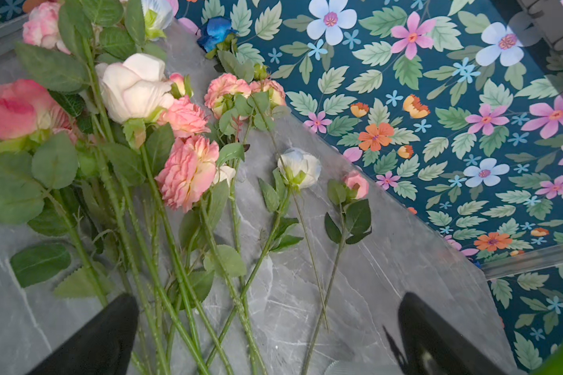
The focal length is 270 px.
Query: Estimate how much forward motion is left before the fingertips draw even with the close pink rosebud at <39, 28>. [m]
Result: 0.202 m
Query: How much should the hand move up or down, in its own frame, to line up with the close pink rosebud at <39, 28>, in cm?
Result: Up by 7.6 cm
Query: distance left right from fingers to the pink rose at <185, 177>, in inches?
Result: Left by 3.4 in
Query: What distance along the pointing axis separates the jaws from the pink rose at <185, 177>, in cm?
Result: 16.3 cm
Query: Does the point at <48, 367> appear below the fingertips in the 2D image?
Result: Yes
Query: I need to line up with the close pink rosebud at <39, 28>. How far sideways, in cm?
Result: Left by 21.1 cm
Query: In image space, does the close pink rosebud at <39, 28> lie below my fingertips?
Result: No
